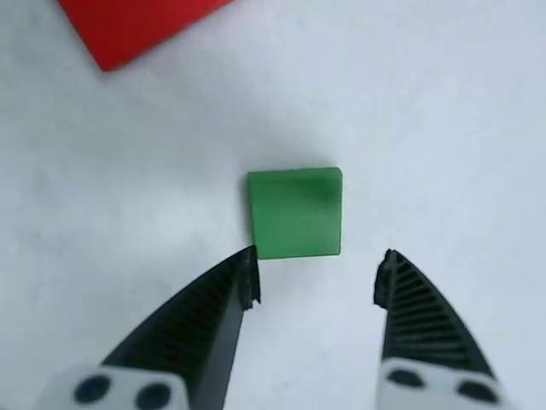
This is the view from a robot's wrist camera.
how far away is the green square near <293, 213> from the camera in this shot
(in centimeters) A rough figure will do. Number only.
15

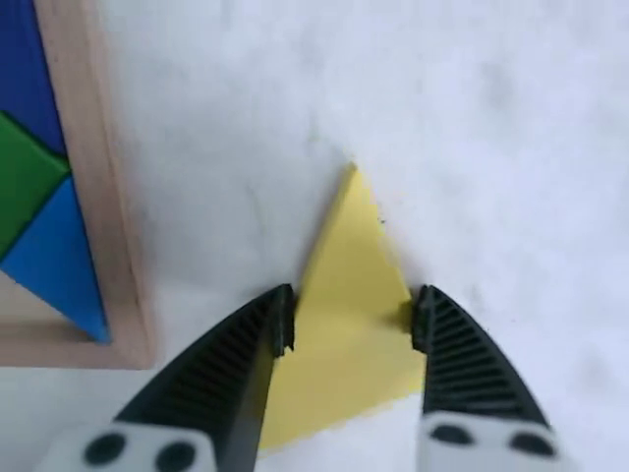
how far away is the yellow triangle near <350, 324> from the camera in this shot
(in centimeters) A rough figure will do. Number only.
12

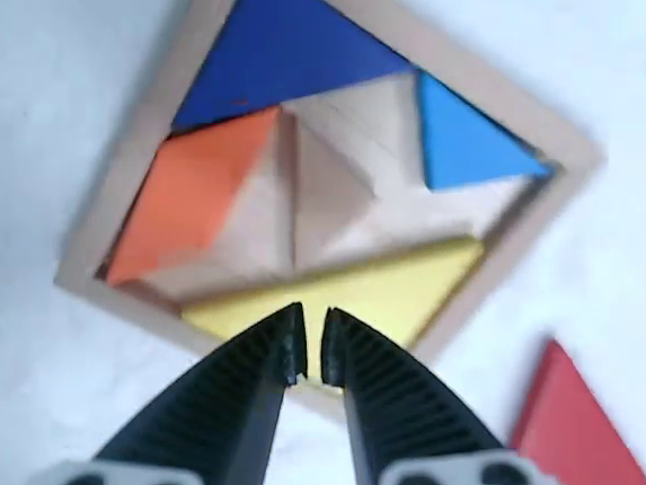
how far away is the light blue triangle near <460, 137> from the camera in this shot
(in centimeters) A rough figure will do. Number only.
15

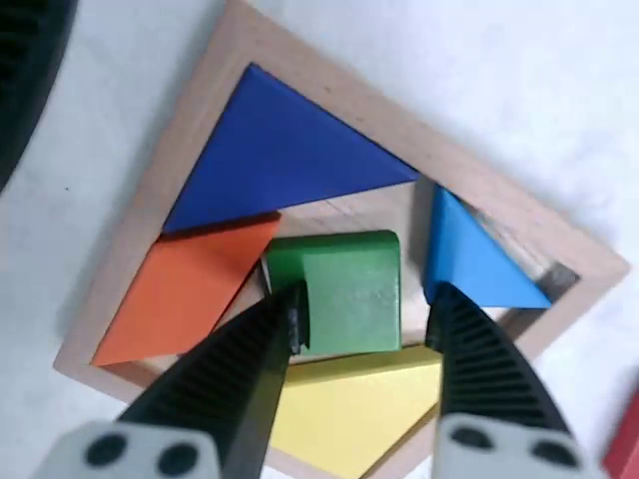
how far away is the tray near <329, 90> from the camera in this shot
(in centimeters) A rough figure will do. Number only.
11

